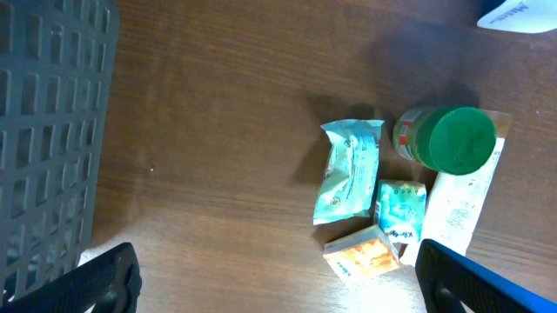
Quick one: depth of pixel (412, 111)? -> 0.321 metres.
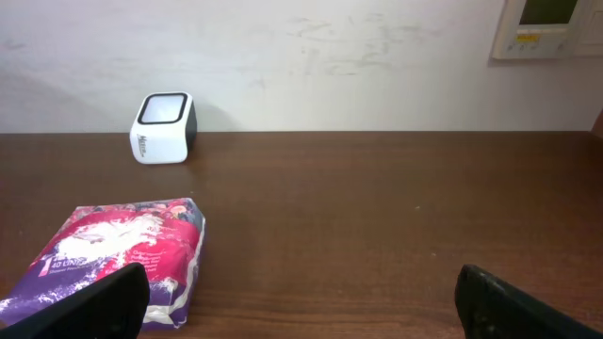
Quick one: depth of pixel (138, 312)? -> 0.090 metres.
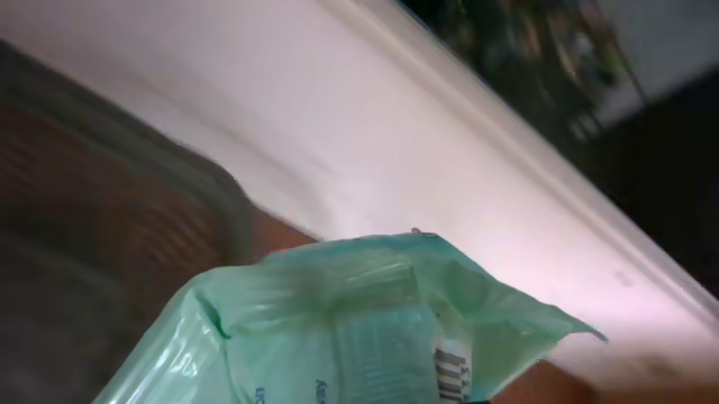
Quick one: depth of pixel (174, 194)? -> 0.546 metres.
